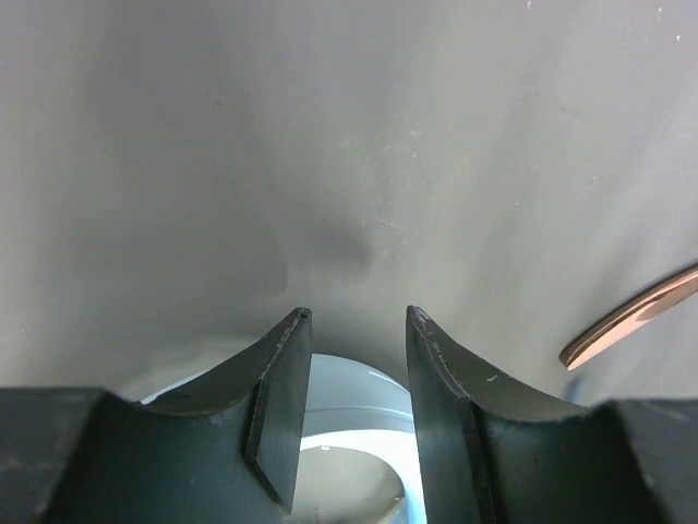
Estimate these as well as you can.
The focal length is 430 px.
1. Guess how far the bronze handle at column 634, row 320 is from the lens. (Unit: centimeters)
22.1 cm
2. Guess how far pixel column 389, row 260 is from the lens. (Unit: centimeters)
16.7 cm
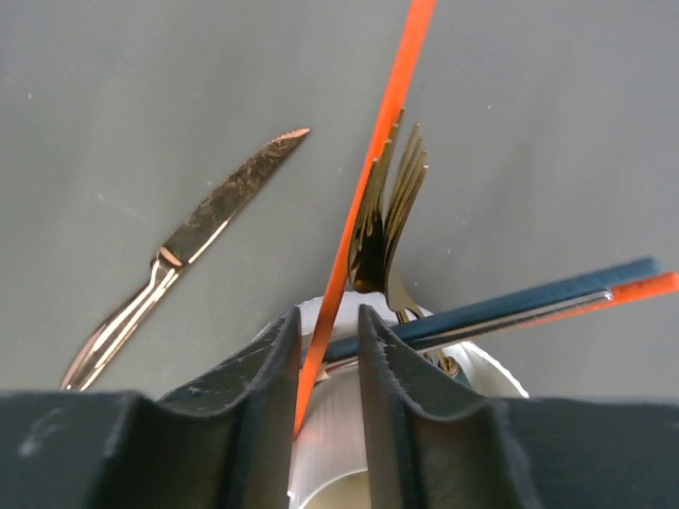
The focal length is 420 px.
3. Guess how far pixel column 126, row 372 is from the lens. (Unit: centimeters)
24.6 cm
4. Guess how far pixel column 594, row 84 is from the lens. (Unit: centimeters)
24.3 cm
